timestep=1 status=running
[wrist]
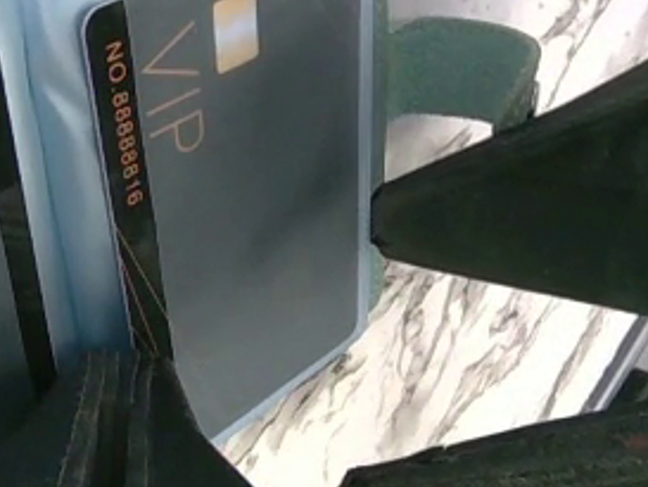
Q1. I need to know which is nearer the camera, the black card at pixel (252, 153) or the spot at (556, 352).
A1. The black card at pixel (252, 153).

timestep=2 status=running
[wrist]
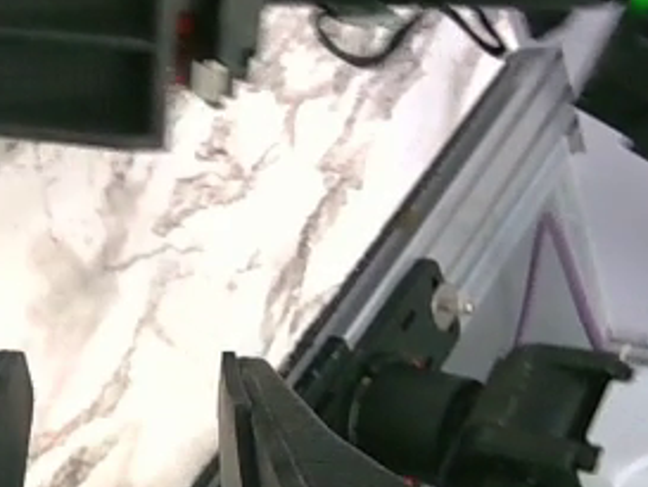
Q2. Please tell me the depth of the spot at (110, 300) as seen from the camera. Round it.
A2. 15 inches.

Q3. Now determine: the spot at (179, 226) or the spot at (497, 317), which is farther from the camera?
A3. The spot at (497, 317).

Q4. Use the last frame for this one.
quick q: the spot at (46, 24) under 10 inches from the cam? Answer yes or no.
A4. Yes.

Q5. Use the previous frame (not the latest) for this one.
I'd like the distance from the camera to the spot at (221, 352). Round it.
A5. 6 inches.

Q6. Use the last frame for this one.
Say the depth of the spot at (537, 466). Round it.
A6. 17 inches.

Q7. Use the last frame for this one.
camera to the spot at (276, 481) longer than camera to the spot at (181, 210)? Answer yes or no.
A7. No.

